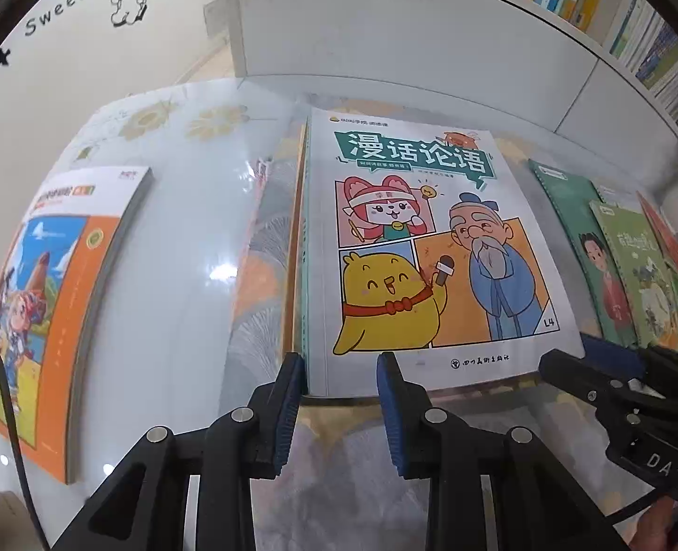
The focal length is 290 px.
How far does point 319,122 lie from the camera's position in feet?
0.68

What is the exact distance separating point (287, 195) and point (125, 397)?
0.573ft

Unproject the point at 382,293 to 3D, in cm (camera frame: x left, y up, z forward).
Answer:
(-2.1, -0.9, 14.1)

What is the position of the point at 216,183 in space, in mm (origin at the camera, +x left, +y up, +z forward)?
(98, 75, 210)

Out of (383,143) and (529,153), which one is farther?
(529,153)

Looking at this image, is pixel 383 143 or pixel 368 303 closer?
pixel 368 303

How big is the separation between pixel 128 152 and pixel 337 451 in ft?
1.10

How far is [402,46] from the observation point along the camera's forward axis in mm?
262

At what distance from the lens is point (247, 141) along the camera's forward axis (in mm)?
236

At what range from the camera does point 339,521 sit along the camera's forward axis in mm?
108

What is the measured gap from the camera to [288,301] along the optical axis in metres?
0.15

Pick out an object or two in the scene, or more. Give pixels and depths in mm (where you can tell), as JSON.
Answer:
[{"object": "white bookcase", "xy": [413, 34]}, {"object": "orange book", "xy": [60, 279]}, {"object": "comic book", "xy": [437, 255], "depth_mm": 155}, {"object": "glossy table", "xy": [178, 236], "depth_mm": 186}]

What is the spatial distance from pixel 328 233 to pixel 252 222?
0.07m

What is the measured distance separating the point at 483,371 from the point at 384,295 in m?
0.06

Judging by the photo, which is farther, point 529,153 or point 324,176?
point 529,153

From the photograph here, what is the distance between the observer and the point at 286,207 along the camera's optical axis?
190 mm

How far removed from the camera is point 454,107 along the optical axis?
0.964 feet

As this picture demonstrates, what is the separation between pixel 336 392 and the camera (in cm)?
11.8
